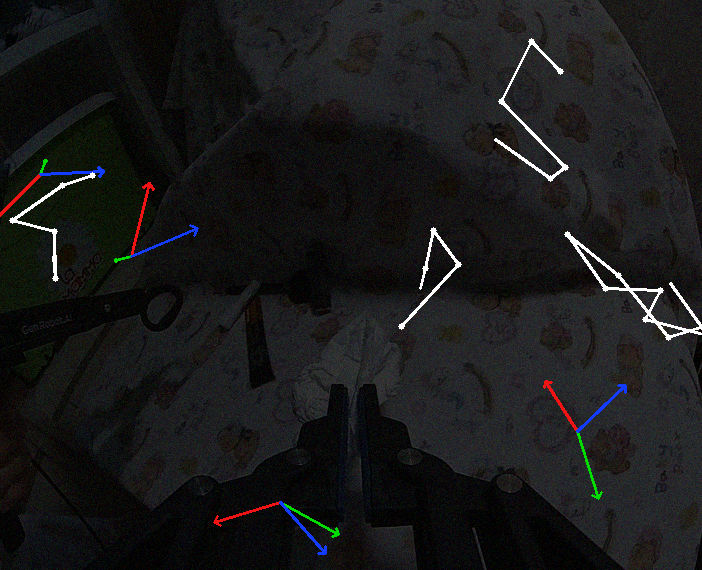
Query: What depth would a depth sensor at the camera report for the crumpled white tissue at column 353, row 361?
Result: Seen from the camera, the crumpled white tissue at column 353, row 361 lies at a depth of 14 cm.
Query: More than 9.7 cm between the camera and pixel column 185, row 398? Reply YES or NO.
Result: YES.
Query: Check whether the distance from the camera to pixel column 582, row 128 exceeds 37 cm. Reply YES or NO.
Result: NO.
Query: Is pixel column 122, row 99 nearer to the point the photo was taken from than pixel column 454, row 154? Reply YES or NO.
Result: NO.
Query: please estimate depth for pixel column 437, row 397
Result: The z-distance from the camera to pixel column 437, row 397 is 18 cm.
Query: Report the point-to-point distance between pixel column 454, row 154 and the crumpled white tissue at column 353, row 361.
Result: Going straight from pixel column 454, row 154 to the crumpled white tissue at column 353, row 361 covers 13 cm.
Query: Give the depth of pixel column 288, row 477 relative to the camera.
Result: The depth at pixel column 288, row 477 is 6 cm.
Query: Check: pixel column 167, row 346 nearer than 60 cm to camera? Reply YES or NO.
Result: YES.
